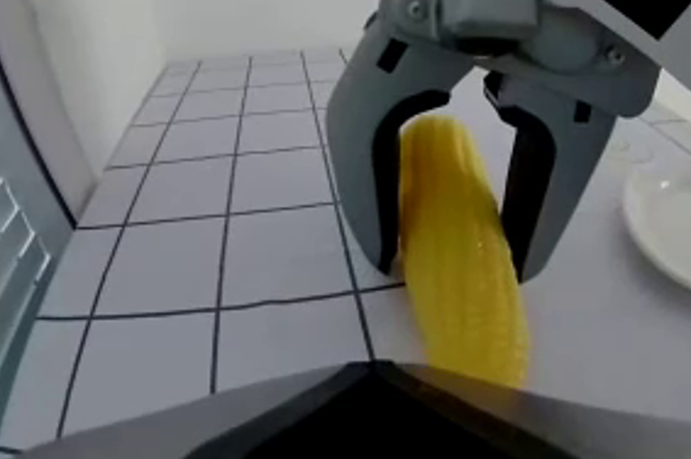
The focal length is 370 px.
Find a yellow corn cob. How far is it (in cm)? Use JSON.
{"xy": [462, 281], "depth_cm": 13.1}
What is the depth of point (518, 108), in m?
0.12
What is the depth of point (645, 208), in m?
0.20
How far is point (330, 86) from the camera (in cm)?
36.3
